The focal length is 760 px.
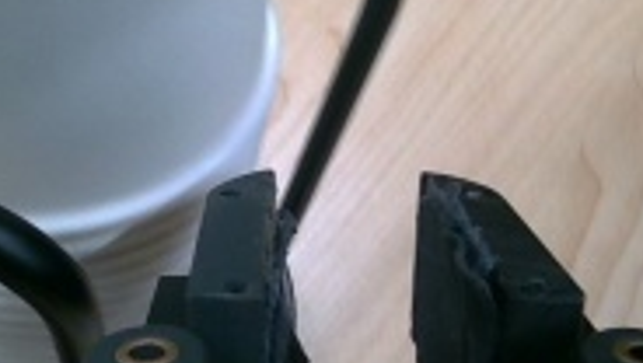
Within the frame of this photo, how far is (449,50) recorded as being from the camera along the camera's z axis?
287mm

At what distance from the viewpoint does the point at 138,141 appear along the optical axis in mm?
94

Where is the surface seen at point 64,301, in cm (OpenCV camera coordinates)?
(-2.5, 1.1, 7.0)

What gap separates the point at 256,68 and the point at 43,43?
0.118 ft

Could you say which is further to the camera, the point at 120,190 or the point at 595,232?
the point at 595,232

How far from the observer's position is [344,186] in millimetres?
243

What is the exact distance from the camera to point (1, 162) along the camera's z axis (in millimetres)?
88

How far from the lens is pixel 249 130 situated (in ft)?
0.324

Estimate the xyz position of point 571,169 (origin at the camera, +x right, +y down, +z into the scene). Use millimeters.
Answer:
(85, -4, 267)

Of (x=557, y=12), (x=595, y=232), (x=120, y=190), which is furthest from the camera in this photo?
(x=557, y=12)

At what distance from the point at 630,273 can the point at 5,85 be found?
0.218m

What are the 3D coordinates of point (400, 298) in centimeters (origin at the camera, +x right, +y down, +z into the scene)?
(2.3, 3.5, 22.4)

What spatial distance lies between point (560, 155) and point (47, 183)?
213 mm

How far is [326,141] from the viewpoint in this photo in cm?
15.2

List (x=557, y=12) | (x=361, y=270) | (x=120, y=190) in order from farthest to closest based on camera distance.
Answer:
(x=557, y=12) > (x=361, y=270) > (x=120, y=190)

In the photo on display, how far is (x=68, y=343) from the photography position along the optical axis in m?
0.074

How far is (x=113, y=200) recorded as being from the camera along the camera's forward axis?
3.87 inches

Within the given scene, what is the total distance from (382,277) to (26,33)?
164 mm

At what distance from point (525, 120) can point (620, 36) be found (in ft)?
0.228

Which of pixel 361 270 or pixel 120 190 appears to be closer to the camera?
pixel 120 190

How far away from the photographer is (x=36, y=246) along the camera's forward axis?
0.252ft

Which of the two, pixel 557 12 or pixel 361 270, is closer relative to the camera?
pixel 361 270

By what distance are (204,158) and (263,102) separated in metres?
0.013
